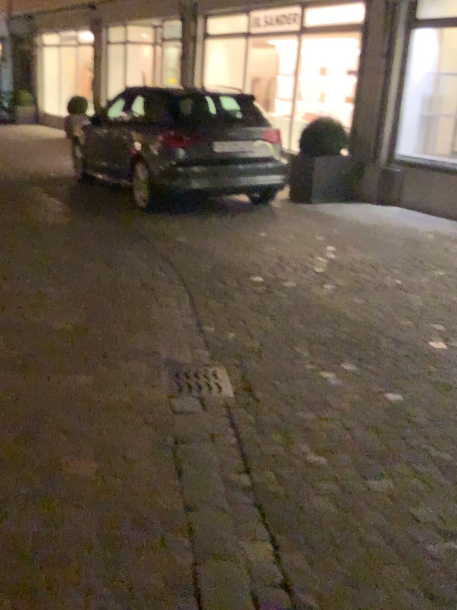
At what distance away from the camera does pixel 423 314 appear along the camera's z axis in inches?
185

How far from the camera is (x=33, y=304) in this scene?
445 cm

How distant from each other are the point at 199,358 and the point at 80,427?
1.06 meters

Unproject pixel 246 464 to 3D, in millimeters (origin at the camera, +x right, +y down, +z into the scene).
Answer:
(69, 618, 2768)

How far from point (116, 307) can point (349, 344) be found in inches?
58.7

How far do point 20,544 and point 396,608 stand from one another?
1.11 meters

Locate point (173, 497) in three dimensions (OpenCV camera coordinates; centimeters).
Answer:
(-19, 67, 249)

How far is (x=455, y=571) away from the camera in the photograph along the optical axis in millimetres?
2183

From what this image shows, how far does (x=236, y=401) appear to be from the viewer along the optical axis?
335 centimetres

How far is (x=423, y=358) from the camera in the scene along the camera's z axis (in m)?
3.97

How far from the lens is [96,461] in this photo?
2679mm

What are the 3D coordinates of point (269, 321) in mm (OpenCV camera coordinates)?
(260, 104, 4515)

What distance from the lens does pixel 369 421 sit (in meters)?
3.18

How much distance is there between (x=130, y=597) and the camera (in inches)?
77.6

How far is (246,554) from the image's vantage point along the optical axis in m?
2.22
